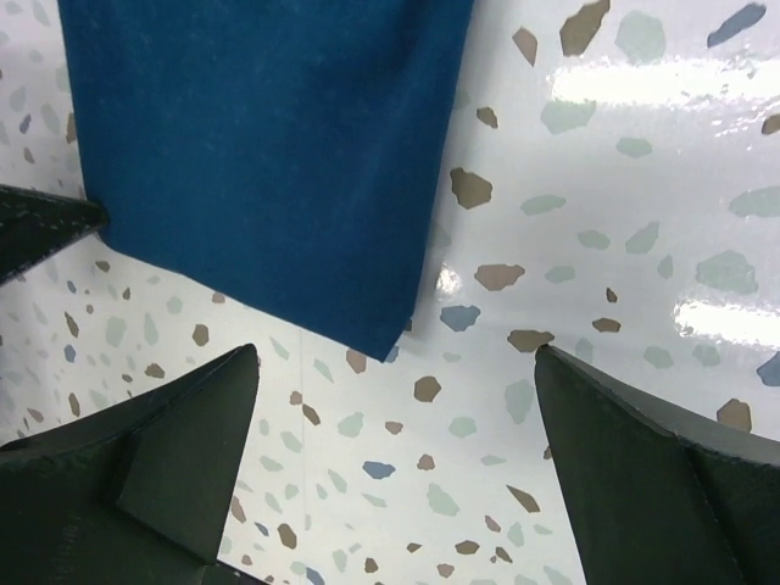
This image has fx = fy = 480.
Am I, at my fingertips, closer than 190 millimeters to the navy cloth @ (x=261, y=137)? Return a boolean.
true
